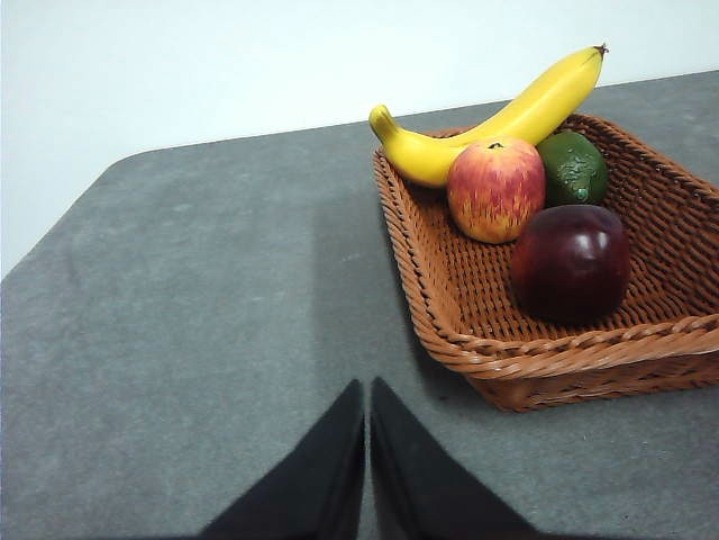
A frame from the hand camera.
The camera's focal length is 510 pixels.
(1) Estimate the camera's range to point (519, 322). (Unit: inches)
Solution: roughly 11.9 inches
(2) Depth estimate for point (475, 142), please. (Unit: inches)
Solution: roughly 14.8 inches
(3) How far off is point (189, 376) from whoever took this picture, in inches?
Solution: roughly 12.1 inches
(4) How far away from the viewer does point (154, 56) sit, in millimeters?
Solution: roughly 634 millimeters
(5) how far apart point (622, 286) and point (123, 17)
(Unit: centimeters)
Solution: roughly 62.2 centimeters
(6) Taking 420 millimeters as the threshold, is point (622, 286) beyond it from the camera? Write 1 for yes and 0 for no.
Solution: 0
